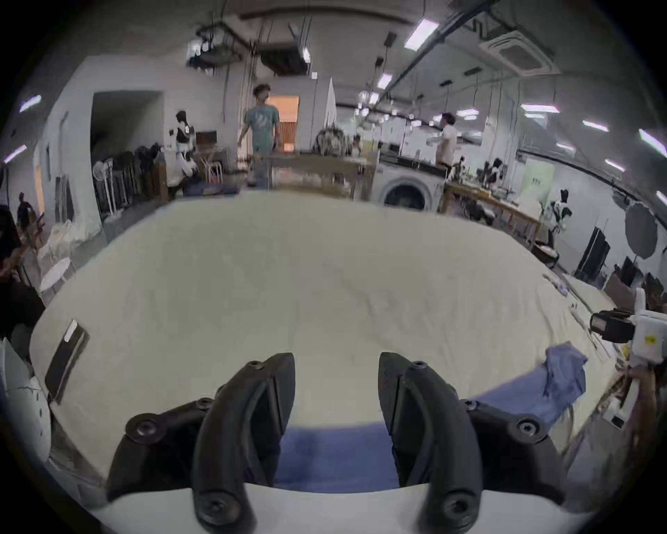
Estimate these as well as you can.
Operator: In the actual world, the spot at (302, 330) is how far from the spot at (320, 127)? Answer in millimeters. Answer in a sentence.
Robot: As the crow flies, the spot at (302, 330) to the spot at (320, 127) is 6346 millimeters.
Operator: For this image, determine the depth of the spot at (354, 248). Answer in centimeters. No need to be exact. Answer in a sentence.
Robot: The distance from the camera to the spot at (354, 248) is 53 centimeters.
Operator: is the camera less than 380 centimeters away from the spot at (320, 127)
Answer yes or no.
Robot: no
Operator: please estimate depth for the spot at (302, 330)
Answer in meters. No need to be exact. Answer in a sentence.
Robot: The distance between the lens and the spot at (302, 330) is 0.30 meters.
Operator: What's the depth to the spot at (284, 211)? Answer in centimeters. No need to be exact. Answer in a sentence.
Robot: Along the camera's viewing axis, the spot at (284, 211) is 71 centimeters out.
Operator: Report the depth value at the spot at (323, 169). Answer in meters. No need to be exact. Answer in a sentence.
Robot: From where the picture was taken, the spot at (323, 169) is about 1.46 meters away.
